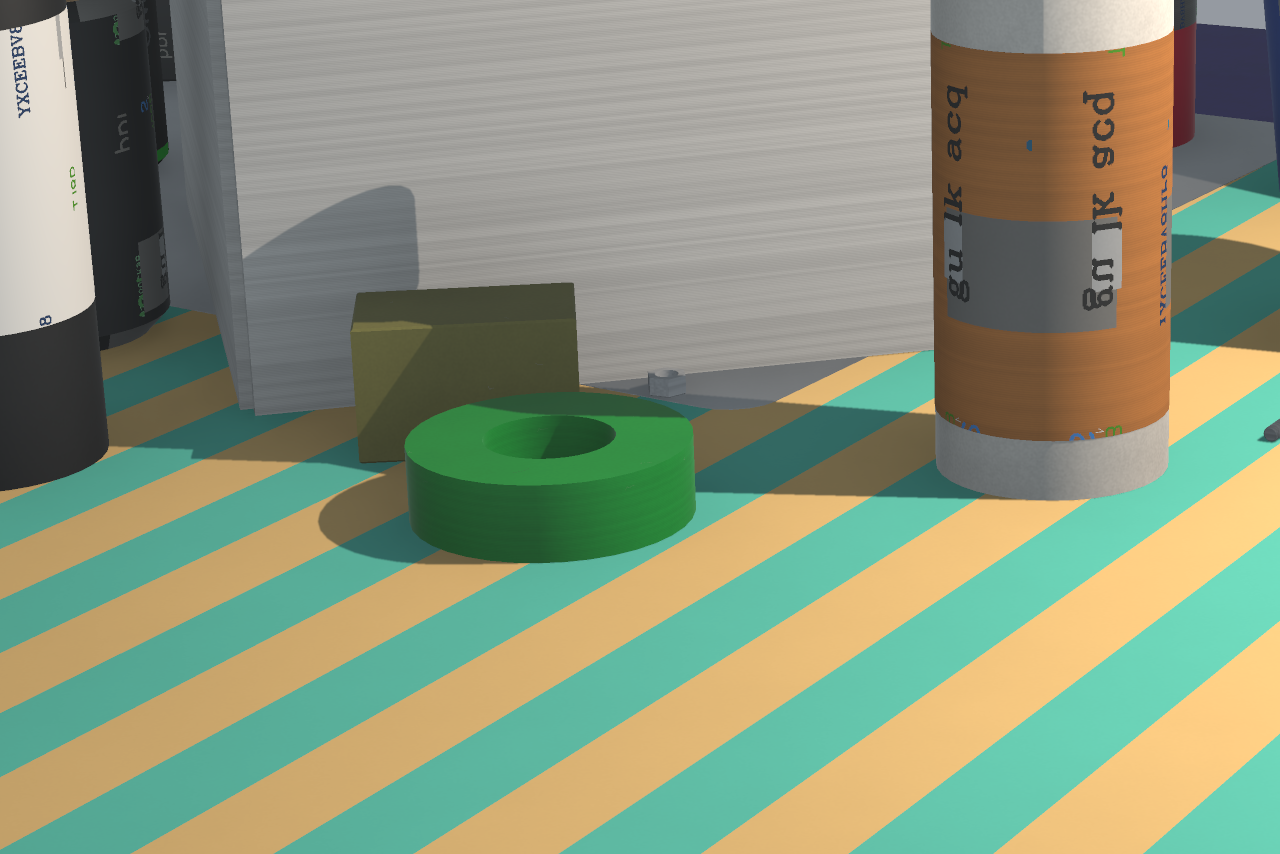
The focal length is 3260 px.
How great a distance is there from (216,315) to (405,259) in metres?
0.113

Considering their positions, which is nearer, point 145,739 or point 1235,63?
point 145,739

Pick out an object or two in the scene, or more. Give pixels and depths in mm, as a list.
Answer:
- nut [667, 382]: 861 mm

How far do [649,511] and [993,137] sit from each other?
0.385 ft

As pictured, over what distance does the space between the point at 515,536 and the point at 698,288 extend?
14.7cm

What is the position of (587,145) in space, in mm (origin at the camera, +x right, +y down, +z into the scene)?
(-14, -74, 857)

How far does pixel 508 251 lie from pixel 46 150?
12.9 cm

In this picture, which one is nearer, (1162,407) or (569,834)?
(569,834)

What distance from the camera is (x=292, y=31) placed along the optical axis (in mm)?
832

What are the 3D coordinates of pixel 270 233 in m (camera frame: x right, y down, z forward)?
(-0.096, -0.050, 0.847)

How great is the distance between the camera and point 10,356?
0.804 m

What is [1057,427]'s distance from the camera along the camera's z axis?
0.770 m

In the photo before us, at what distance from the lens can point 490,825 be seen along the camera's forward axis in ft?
2.030

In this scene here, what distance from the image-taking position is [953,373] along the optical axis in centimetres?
78.2

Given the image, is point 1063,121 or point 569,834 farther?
point 1063,121

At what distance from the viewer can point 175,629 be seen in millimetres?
720

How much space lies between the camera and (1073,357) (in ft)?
2.508

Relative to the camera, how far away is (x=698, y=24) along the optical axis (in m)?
0.852
